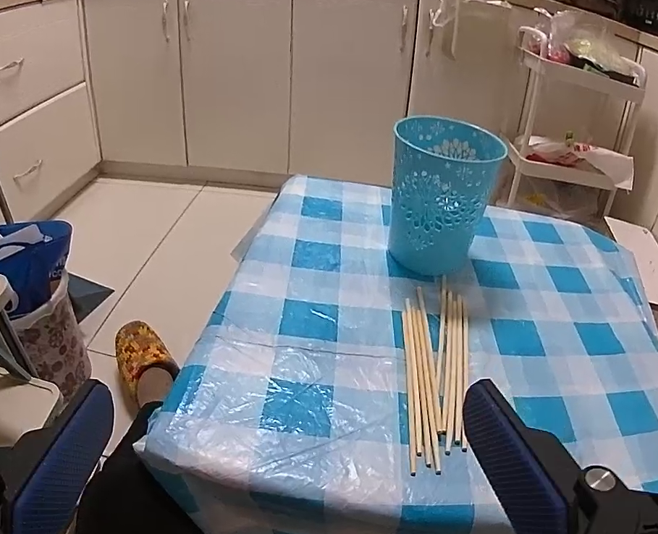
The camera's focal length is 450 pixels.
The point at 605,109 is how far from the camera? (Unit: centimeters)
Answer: 118.4 centimeters
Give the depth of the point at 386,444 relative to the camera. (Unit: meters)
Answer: 0.336 meters
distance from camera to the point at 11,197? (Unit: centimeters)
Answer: 105.9 centimeters
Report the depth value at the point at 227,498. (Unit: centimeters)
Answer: 31.5 centimeters
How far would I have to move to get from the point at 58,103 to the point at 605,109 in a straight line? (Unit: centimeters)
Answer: 179.3 centimeters
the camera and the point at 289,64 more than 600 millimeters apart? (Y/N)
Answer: Y
